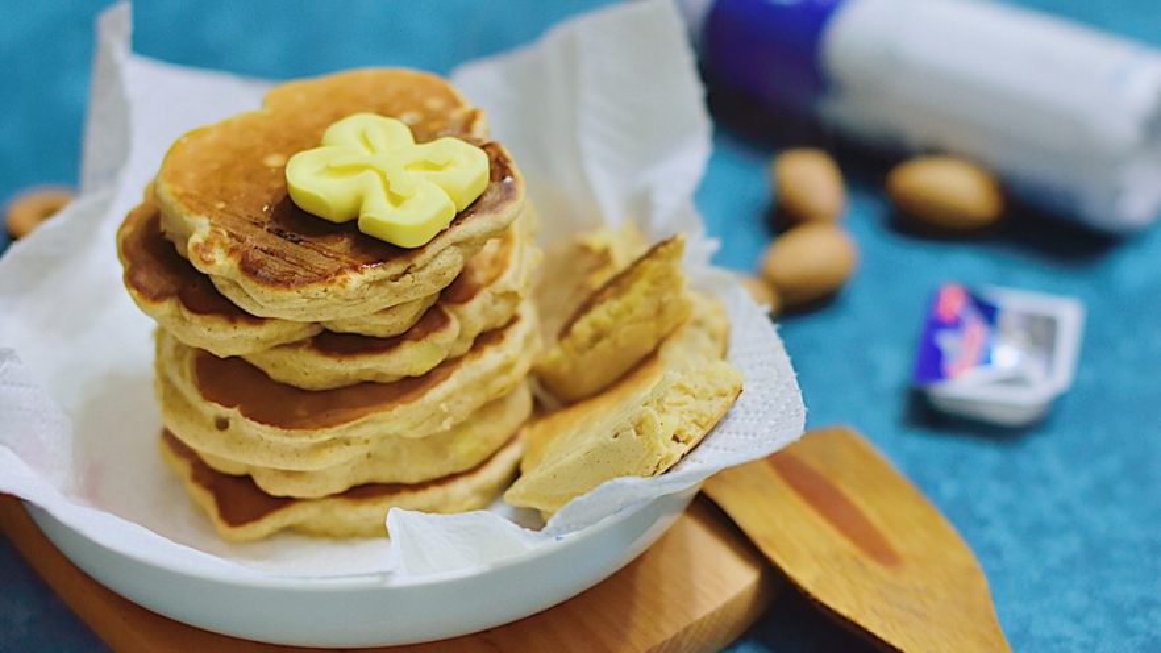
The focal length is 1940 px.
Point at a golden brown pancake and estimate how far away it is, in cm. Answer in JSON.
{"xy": [263, 333], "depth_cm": 43.0}
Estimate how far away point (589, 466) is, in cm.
43.2
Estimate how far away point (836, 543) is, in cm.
48.4
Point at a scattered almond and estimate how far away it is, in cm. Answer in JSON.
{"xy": [945, 194], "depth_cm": 64.6}
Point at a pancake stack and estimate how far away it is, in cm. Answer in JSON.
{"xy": [331, 323], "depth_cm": 43.9}
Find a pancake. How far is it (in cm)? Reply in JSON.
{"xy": [337, 414], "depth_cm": 44.2}
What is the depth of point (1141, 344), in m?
0.601
